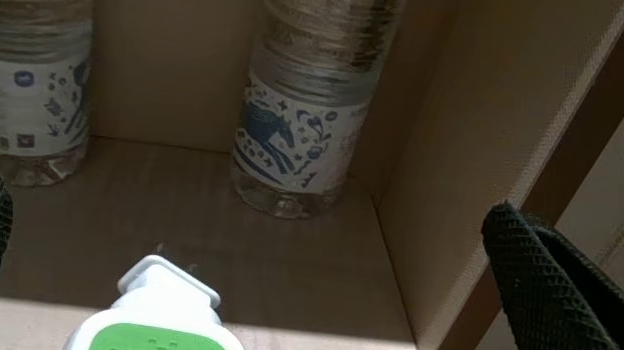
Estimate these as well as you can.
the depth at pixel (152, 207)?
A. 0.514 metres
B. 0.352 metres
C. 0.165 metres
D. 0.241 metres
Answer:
B
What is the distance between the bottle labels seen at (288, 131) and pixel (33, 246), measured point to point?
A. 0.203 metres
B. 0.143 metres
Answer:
B
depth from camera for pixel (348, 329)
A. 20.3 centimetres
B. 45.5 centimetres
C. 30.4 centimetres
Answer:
C
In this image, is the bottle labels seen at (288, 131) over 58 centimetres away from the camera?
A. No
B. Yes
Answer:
A
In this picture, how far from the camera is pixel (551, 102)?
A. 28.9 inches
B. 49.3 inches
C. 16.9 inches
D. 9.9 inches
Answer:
D
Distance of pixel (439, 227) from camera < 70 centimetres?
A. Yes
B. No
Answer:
A
